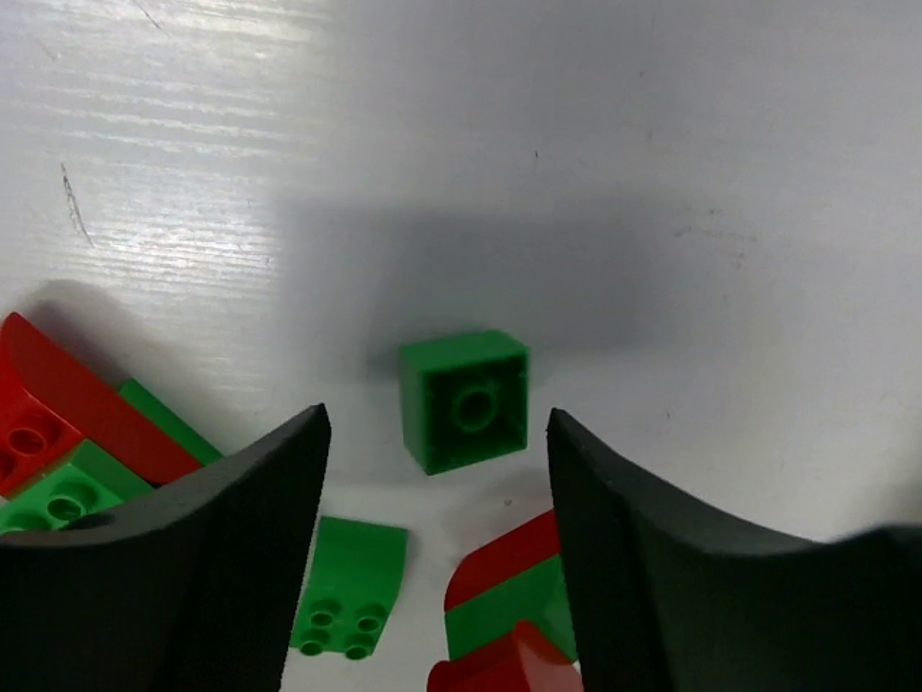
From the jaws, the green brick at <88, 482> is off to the left as seen in the photo.
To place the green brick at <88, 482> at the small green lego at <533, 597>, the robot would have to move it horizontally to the right in the image.
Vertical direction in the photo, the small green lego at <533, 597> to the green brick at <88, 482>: up.
